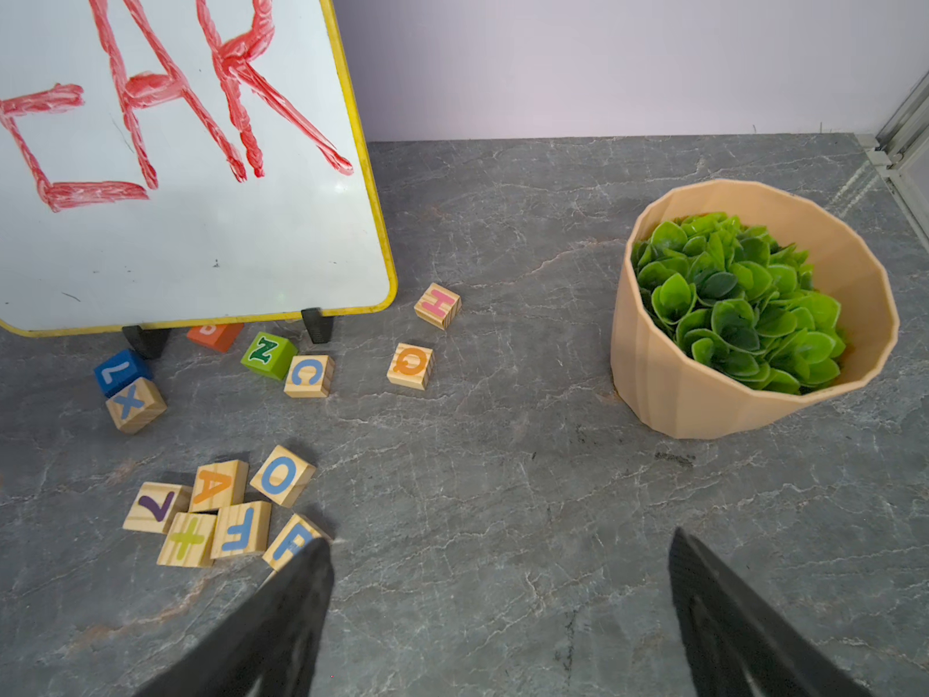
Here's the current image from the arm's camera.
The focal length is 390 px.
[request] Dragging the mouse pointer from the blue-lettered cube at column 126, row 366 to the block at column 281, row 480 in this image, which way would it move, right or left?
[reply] Right
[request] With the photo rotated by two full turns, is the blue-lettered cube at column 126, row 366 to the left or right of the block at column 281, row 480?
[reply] Left
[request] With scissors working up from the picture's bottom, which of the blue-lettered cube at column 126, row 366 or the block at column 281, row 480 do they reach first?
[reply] The block
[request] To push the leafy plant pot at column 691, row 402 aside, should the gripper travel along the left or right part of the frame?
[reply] Right
